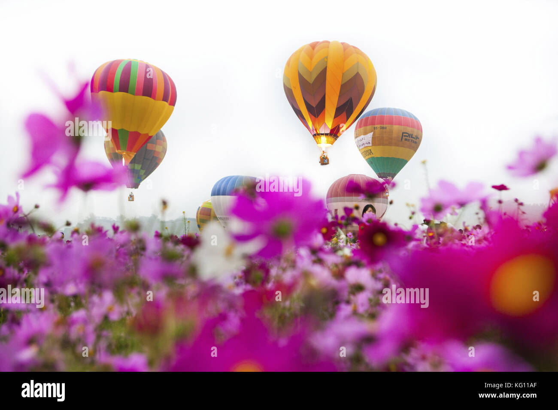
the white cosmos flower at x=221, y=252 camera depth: 325 mm
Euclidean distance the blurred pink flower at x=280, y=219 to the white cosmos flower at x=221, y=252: 60 mm
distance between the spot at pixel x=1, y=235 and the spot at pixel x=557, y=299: 490 mm
